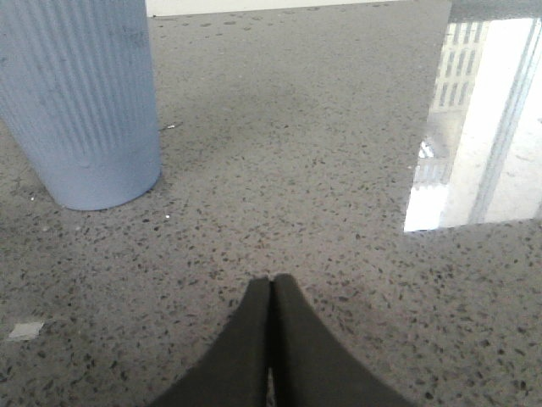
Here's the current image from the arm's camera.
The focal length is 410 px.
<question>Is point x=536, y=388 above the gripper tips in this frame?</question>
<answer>No.</answer>
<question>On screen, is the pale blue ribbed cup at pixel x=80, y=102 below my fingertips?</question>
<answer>No.</answer>
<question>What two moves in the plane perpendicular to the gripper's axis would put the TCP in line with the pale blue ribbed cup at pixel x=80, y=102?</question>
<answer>The alignment correction needed for the pale blue ribbed cup at pixel x=80, y=102 in the gripper's own frame is 7.6 cm left and 4.7 cm up.</answer>
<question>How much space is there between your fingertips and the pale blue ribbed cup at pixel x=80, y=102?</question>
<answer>The separation between the fingertips and the pale blue ribbed cup at pixel x=80, y=102 measures 11.3 cm.</answer>
